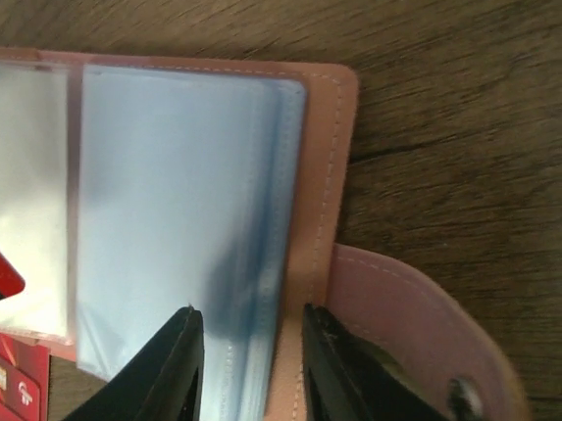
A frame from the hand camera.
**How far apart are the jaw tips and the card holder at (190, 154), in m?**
approx. 0.05 metres

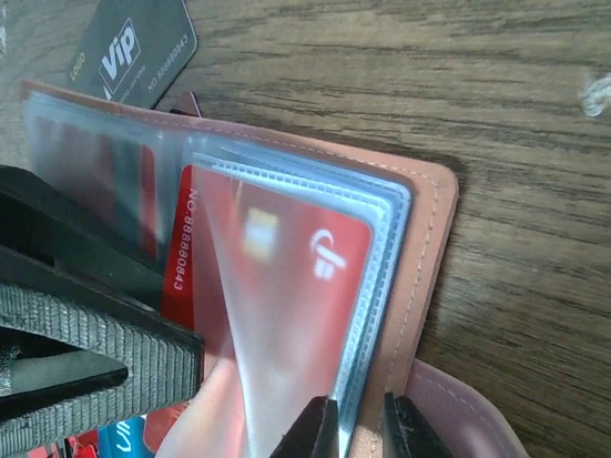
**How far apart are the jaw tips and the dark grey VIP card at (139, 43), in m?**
approx. 0.15 metres

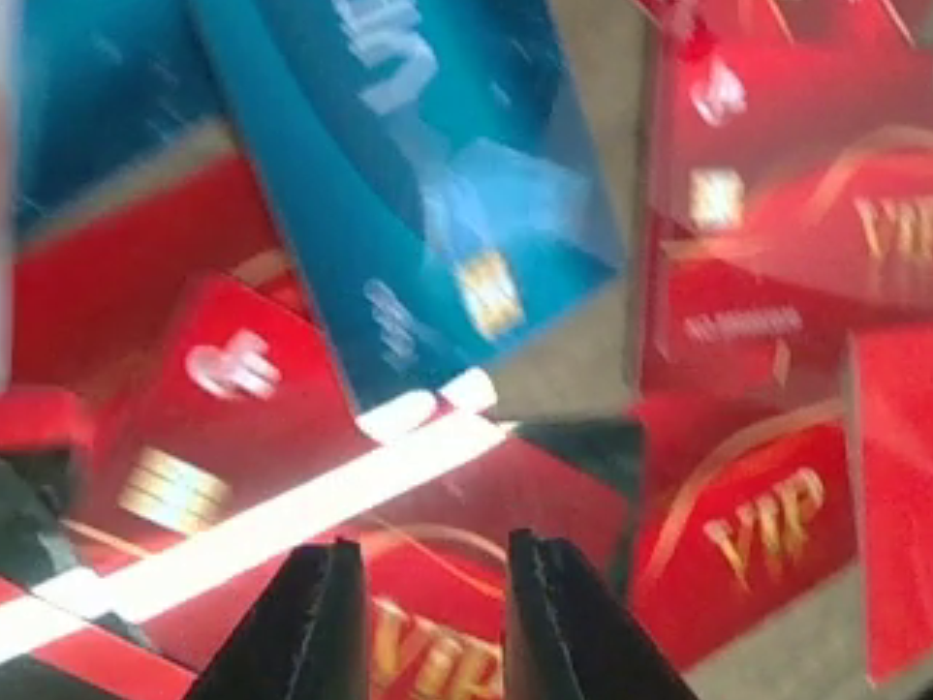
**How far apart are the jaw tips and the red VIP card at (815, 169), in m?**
approx. 0.14 metres

